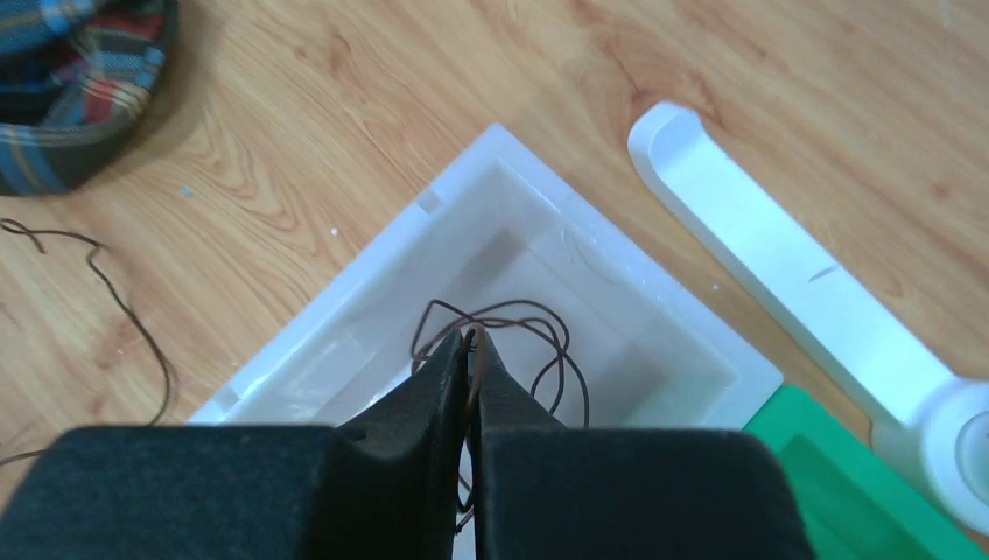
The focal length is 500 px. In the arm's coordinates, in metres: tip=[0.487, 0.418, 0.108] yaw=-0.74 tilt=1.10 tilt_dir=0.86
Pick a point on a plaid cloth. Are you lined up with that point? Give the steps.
Plaid cloth: pixel (84, 47)
Spot straight below the gripper: (488, 362)
Offset right in the picture ≈ -0.192 m
Offset up in the picture ≈ 0.147 m
Picture right, in the arm's axes = (cos(yaw), sin(yaw)) = (cos(-0.74), sin(-0.74)) = (0.738, -0.674)
Picture up, in the arm's axes = (-sin(yaw), cos(yaw)) = (0.674, 0.738)
Move = offset right × picture right + offset up × picture up = -0.192 × (0.738, -0.674) + 0.147 × (0.674, 0.738) = (-0.043, 0.238) m
Target = tip + move = (0.487, 0.418) + (-0.043, 0.238) = (0.444, 0.656) m
Distance to move = √((-0.043)² + 0.238²) = 0.242 m
Lined up (within 0.02 m)? 0.242 ≥ 0.02, so no
